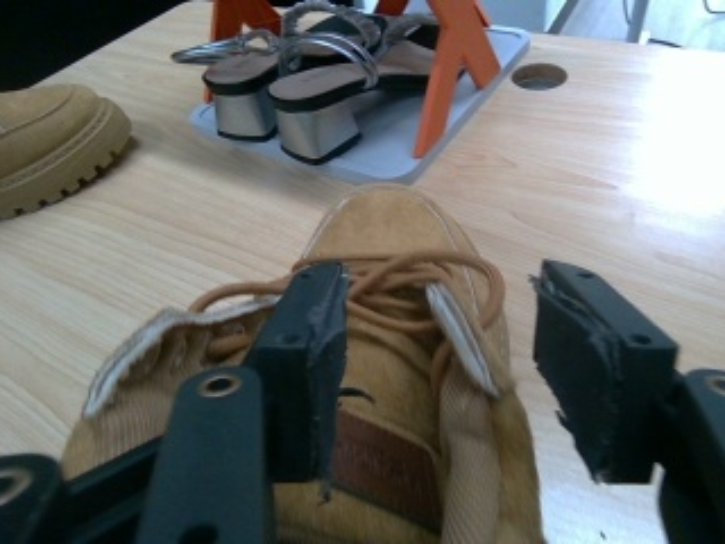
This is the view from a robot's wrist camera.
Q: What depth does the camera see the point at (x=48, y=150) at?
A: 16.2 inches
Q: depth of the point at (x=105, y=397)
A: 4.0 inches
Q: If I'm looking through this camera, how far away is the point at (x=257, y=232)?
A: 14.2 inches
